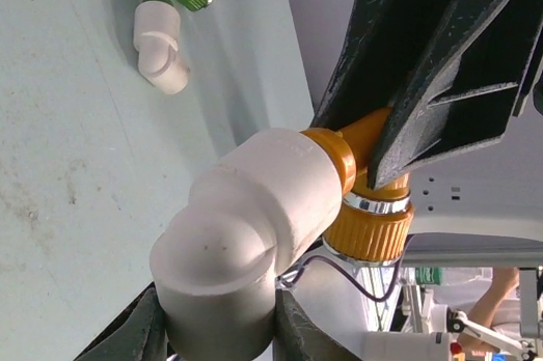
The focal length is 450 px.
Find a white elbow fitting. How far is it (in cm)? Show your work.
Position in the image: (163, 68)
Endpoints: (138, 51), (178, 44)
Size in the image = sqrt((178 - 138)**2 + (51 - 44)**2) = 41 px
Physical size ~ 3.3 cm
Depth = focal length * physical size / size in the image = 450 * 3.3 / 41 = 36.2 cm
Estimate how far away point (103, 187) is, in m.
0.343
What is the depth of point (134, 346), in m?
0.094
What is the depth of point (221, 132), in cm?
49.2
